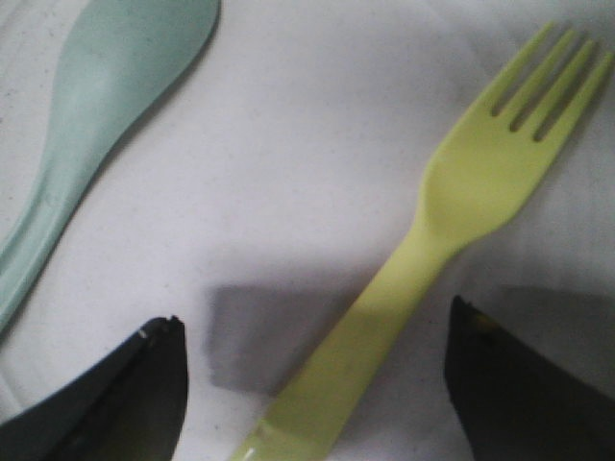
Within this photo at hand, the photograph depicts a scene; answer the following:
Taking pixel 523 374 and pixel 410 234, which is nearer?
pixel 523 374

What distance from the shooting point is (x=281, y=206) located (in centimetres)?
13.4

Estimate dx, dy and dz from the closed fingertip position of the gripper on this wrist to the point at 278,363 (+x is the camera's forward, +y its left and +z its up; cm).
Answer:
(1.7, 1.0, -0.9)

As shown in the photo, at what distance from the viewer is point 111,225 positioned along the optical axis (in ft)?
0.47

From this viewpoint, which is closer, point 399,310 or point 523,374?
point 523,374

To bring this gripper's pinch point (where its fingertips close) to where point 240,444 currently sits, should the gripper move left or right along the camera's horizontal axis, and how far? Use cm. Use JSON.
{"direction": "left", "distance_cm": 2.1}

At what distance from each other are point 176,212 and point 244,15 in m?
0.06

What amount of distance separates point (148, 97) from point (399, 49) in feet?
0.23

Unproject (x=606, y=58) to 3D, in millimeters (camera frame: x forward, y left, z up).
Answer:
(115, -73, 39)

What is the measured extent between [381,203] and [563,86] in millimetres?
52

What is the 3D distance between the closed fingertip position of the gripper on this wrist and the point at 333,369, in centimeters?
1.2

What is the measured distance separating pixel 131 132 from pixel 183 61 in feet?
0.09

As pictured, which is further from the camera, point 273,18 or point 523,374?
point 273,18

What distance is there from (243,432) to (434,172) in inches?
3.54

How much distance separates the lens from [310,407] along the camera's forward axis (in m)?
0.13

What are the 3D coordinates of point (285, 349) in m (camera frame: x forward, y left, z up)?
(0.133, 0.005, -0.037)

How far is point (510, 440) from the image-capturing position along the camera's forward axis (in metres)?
0.09

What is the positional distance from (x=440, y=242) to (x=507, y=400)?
0.04 m

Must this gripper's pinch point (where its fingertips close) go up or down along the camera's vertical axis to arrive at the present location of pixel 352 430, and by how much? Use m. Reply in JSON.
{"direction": "down", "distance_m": 0.026}

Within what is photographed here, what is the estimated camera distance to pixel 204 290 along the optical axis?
138mm

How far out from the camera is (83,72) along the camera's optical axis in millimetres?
128

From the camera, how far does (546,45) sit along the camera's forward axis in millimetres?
120

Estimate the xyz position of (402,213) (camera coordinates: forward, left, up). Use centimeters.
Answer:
(12.7, -2.6, 0.2)

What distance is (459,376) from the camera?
108 millimetres

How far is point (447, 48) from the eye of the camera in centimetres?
12.5
